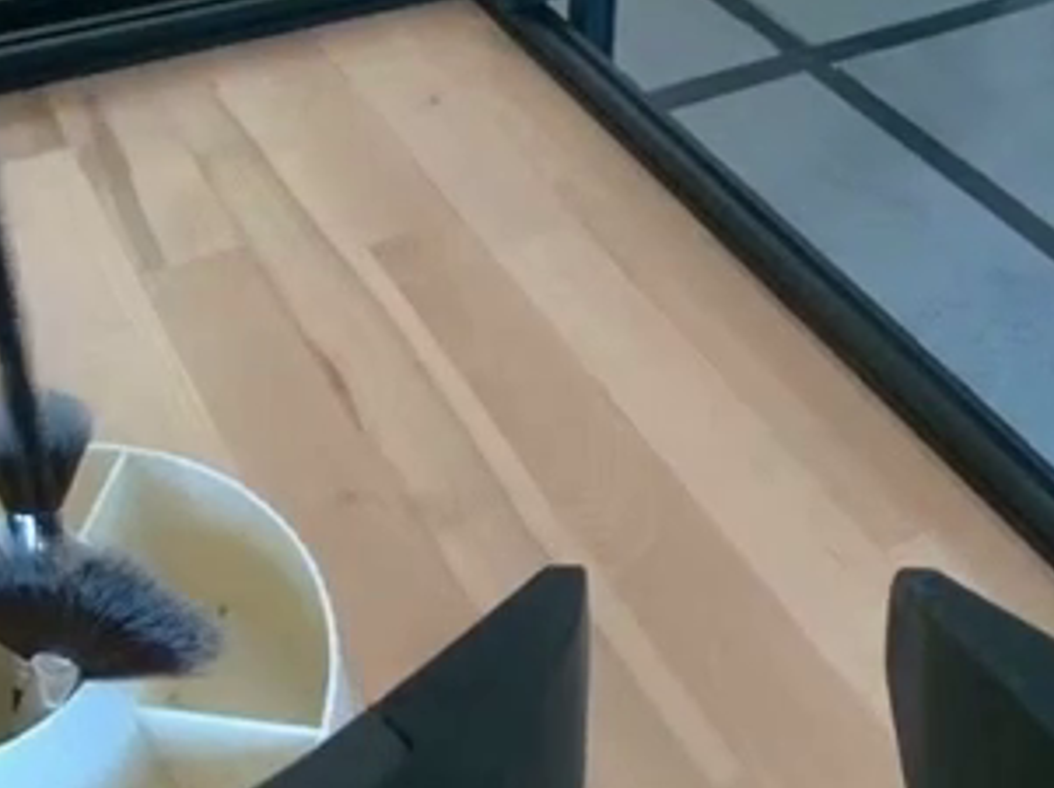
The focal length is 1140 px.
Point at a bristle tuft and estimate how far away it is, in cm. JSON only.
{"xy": [71, 600], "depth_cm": 22.6}
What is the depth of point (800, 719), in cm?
38.0
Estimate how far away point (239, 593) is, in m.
0.34
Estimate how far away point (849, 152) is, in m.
2.14
